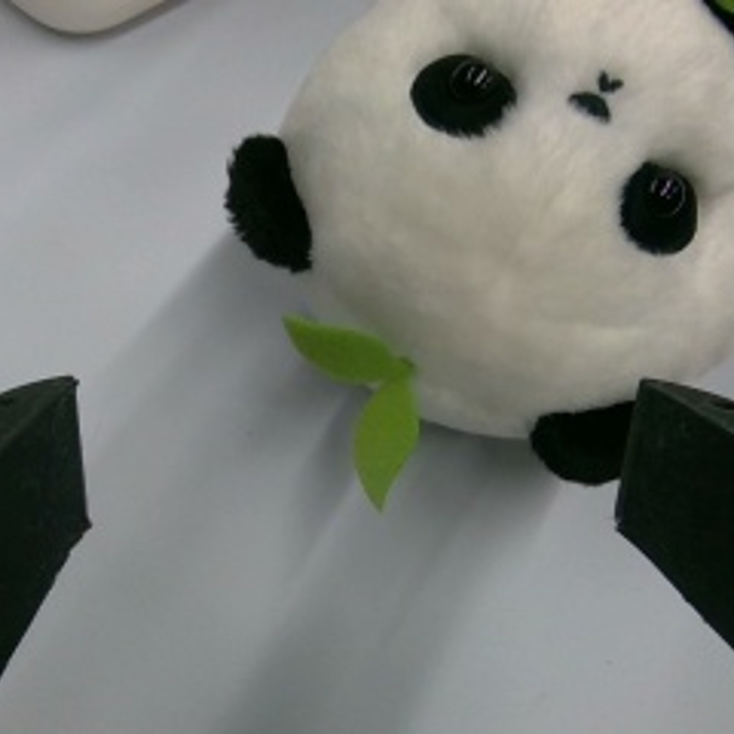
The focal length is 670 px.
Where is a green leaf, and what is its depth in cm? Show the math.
Pixel: (386, 438)
Opposite edges: (386, 383), (386, 496)
Span in pixels = 496 - 383 = 113 px
Actual span ≈ 2.9 cm
Distance = focal length · actual span / span in pixels = 670 · 2.9 / 113 = 17.2 cm
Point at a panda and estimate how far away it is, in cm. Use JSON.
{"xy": [512, 191], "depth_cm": 14.1}
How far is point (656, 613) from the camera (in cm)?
19.7
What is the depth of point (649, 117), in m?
0.141
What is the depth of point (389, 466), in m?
0.166
